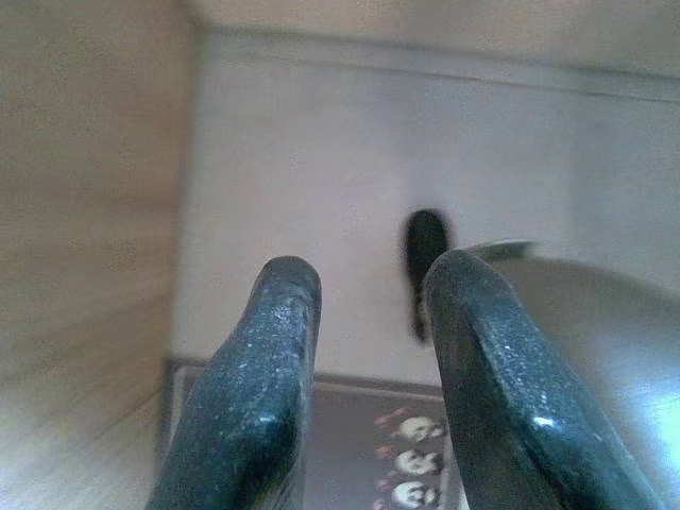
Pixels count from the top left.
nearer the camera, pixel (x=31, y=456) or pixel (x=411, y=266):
pixel (x=31, y=456)
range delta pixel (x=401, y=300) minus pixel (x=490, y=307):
54.6 cm
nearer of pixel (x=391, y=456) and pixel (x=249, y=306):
pixel (x=249, y=306)
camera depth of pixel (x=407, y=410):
63.4 cm
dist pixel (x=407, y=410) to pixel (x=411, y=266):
21.9 cm
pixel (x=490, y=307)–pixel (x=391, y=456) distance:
63.9 cm
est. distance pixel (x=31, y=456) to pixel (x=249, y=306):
41.4 cm
